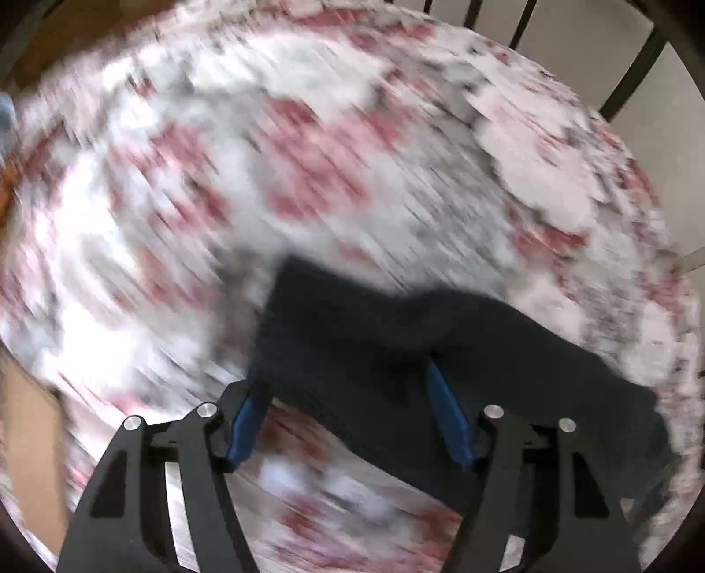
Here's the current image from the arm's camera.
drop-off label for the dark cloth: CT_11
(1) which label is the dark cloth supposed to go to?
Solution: The dark cloth should go to CT_11.
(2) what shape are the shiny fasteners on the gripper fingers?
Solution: They look round.
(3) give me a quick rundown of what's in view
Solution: A dark, crumpled piece of fabric lies on a floral cloth in red, pink, white and grey. Two black gripper fingers with blue pads come in from the bottom edge, and dark bars show at the top right. The image is somewhat blurry.
(4) Guess how far the floral bedspread at (x=308, y=146) is from the lens. No need to be exact. Reply in plain English.
Solution: From the look of it, the floral bedspread at (x=308, y=146) is 11 cm from the camera.
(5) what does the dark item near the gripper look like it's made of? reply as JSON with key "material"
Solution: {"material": "fabric"}
(6) I want to know how far the point at (x=202, y=210) is from the camera. No need to be exact. Reply in plain English.
Solution: From the viewpoint of this photo, the point at (x=202, y=210) is 10 cm away.
